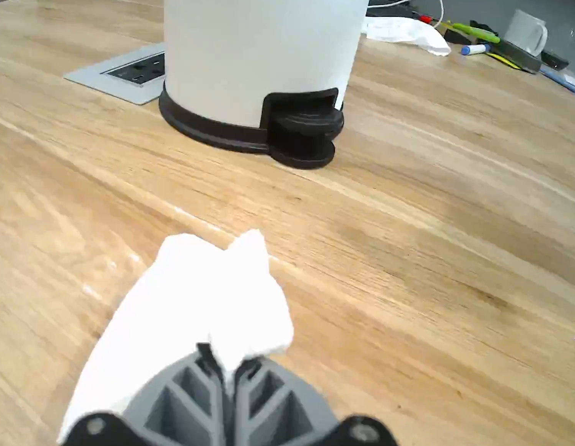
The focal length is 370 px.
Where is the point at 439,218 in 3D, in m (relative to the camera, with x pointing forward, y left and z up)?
(0.289, -0.115, 0.004)

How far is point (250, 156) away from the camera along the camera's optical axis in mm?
308

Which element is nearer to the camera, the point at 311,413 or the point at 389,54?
the point at 311,413

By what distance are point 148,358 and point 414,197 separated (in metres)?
0.252

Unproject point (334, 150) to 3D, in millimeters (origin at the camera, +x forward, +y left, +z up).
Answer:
(325, -41, 61)

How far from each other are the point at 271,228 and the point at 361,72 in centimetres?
36.1

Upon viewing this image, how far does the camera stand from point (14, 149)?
262 mm

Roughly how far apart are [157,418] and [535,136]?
54.6cm

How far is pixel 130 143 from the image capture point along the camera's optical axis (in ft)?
0.962

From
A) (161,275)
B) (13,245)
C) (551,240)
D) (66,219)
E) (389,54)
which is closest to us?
(161,275)

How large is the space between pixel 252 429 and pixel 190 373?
0.025 metres

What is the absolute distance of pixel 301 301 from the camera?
0.205m

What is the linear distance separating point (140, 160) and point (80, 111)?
0.107 m

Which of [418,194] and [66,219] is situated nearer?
[66,219]

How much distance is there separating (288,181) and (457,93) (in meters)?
0.366

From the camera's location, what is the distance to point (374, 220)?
0.273m

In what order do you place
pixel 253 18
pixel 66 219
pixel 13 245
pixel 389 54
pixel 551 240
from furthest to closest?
pixel 389 54, pixel 551 240, pixel 253 18, pixel 66 219, pixel 13 245

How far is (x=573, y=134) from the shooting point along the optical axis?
0.519m

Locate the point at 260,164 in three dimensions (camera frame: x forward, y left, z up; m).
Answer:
(0.302, 0.020, 0.048)

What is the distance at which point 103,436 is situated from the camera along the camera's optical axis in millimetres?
65

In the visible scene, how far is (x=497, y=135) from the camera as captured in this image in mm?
440

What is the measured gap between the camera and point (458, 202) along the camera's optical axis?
31.2 cm

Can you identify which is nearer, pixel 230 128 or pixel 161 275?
pixel 161 275
